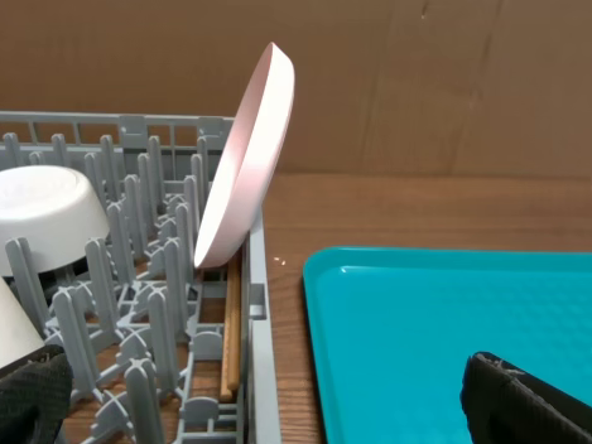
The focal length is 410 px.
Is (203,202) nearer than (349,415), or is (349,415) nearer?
(349,415)

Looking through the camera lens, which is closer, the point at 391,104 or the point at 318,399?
the point at 318,399

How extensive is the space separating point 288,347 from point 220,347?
6.0 cm

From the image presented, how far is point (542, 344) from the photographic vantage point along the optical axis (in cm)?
34.7

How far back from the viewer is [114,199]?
46.5cm

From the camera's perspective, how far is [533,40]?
0.56 m

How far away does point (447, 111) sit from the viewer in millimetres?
600

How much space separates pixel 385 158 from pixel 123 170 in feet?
1.23

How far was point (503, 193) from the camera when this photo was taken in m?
0.61

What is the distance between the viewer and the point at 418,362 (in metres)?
0.32

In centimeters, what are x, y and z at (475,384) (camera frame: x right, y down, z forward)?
(4.0, 3.6, 9.4)

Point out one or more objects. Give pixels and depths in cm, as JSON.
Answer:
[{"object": "plate", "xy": [248, 154], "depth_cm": 24.6}, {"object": "chopsticks", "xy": [230, 336], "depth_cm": 26.9}]

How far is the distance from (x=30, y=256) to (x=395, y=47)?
48.4 cm

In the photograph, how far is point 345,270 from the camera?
0.41 m

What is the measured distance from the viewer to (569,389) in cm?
31.0

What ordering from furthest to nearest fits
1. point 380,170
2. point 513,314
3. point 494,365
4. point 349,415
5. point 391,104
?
point 380,170
point 391,104
point 513,314
point 349,415
point 494,365

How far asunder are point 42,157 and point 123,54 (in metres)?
0.17

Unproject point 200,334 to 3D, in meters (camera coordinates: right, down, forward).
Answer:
(-0.068, 0.080, 0.286)
